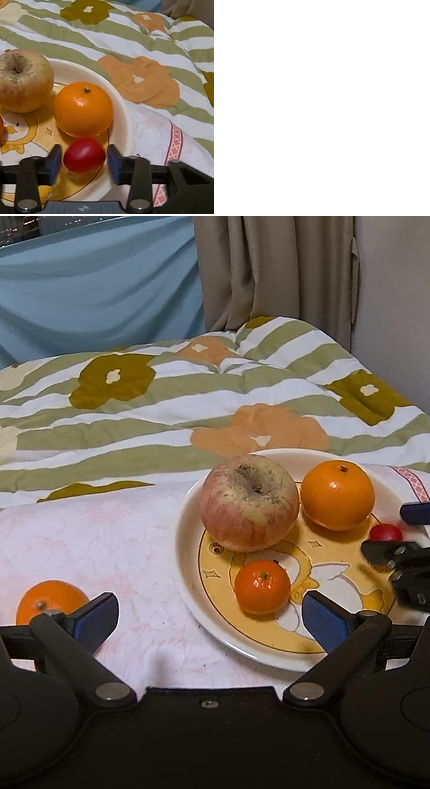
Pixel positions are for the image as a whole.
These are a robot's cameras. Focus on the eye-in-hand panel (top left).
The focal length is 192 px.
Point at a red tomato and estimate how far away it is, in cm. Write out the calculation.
Position in the image: (84, 155)
Edge pixels: (81, 138), (87, 171)
Span in pixels = sqrt((87 - 81)^2 + (171 - 138)^2) = 34 px
Physical span ≈ 2.7 cm
Depth = focal length * physical span / span in pixels = 192 * 2.7 / 34 = 15.2 cm
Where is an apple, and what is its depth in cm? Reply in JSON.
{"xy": [21, 80], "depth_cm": 17.7}
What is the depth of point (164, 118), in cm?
25.7
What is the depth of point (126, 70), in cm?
59.9
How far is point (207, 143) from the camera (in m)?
0.407
